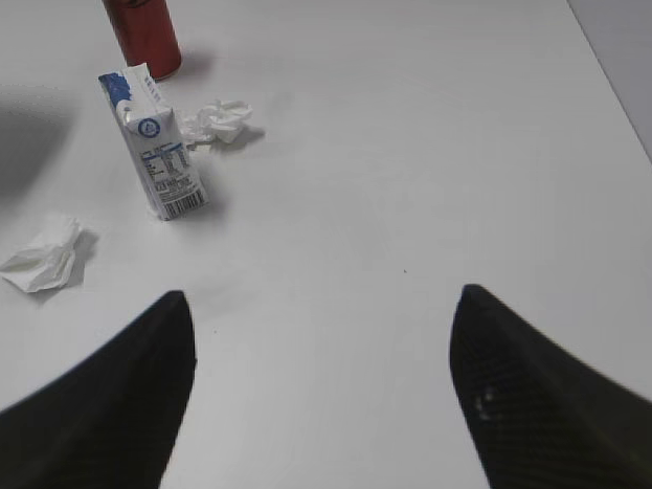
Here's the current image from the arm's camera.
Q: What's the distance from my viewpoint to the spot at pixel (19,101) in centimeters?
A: 51.5cm.
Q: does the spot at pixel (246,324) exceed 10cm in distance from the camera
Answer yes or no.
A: Yes.
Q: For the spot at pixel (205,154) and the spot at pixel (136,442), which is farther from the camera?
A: The spot at pixel (205,154).
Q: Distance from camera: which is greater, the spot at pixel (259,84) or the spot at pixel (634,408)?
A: The spot at pixel (259,84).
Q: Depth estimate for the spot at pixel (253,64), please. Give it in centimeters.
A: 53.7cm.
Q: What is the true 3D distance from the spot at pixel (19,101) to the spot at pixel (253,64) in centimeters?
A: 23.6cm.
